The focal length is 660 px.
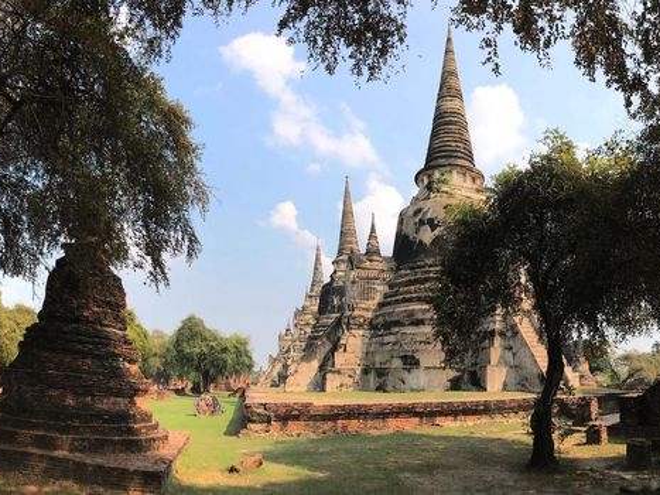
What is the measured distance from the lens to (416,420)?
60.4 ft

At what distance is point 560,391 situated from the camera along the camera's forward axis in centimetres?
2133

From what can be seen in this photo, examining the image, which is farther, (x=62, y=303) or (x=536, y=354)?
(x=536, y=354)

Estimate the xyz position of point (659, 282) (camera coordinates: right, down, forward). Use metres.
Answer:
(5.51, 0.58, 10.56)

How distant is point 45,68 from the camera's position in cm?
858

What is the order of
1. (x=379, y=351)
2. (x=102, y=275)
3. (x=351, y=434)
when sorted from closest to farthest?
1. (x=102, y=275)
2. (x=351, y=434)
3. (x=379, y=351)

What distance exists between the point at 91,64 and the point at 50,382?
4.93 m

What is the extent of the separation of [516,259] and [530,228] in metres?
0.71

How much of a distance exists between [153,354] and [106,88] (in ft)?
174

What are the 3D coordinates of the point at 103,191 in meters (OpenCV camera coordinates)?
(-2.87, -0.72, 8.88)

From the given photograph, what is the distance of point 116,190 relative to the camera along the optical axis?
925 centimetres

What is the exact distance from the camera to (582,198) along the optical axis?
10842 millimetres

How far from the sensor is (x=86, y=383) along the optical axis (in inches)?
422

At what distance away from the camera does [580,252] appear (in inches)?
414

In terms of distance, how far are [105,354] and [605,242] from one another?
27.2 ft

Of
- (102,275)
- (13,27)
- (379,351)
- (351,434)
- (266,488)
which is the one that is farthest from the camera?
(379,351)

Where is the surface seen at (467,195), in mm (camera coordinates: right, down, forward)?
(6745, -2533, 31974)

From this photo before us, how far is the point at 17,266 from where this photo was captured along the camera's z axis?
11133 mm

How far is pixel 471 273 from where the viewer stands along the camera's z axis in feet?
40.3

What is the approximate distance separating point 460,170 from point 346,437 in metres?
19.8

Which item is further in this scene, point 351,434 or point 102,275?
point 351,434

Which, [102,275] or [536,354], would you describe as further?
[536,354]

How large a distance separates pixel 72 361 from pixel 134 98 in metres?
4.45
